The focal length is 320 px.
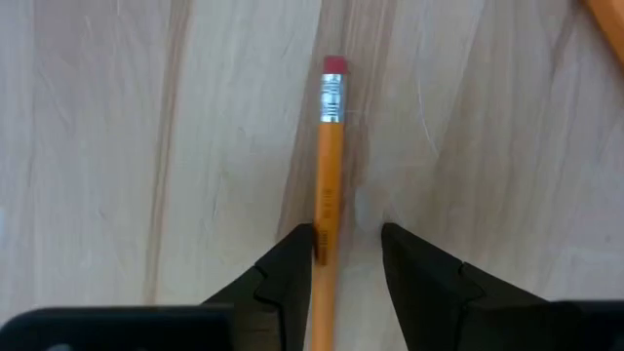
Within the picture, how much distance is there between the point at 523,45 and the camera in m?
0.089

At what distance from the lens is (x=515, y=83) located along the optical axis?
0.091 meters

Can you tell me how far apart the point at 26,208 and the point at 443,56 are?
0.154 meters

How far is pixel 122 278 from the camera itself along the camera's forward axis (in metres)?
0.119

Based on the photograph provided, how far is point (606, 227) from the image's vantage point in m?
0.097

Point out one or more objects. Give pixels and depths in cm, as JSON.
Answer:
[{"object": "orange pencil", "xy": [330, 185], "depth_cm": 9.8}]

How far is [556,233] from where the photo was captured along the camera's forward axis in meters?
0.099

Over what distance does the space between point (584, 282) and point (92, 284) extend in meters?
0.175

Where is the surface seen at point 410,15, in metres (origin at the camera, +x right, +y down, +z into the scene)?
(0.028, -0.047, 0.090)

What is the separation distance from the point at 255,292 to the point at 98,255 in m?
0.089

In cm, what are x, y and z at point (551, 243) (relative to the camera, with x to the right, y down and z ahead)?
(7.6, 2.1, 10.0)

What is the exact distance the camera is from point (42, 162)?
11.2cm

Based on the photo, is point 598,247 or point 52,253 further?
point 52,253

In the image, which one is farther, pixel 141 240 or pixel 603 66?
pixel 141 240

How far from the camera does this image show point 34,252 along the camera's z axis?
0.394ft

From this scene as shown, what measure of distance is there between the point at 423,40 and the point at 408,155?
0.034 m

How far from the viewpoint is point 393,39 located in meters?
0.092
